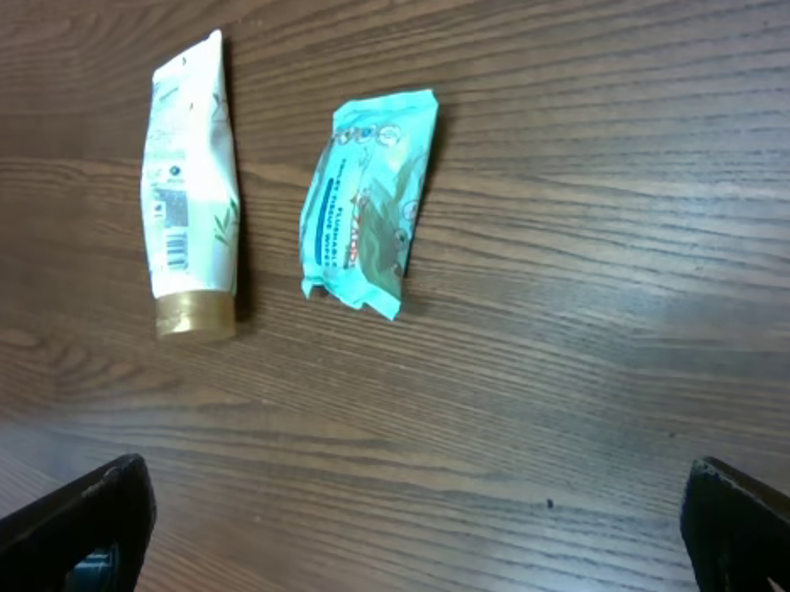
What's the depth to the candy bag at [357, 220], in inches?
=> 11.4 inches
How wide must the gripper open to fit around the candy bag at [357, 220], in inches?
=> 2.4 inches
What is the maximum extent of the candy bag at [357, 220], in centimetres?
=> 12.0 centimetres
